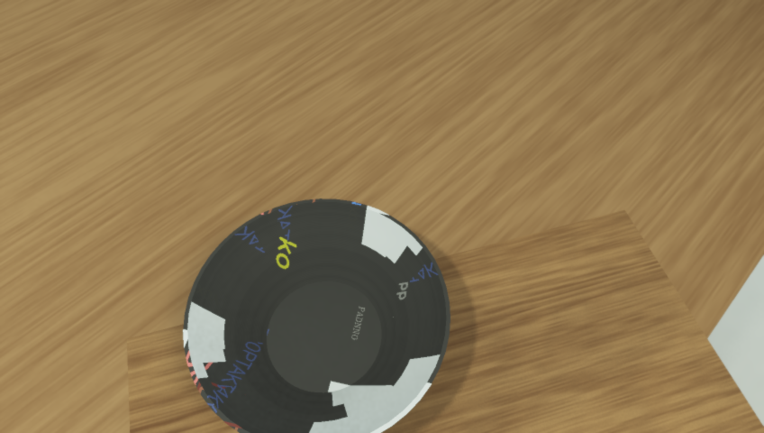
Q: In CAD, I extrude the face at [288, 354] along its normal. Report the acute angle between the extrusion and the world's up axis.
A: About 0 degrees
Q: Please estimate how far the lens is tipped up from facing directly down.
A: About 32 degrees
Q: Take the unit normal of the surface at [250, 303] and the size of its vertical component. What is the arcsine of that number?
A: About 42 degrees
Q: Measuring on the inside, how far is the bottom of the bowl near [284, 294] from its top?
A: About 0.038 m
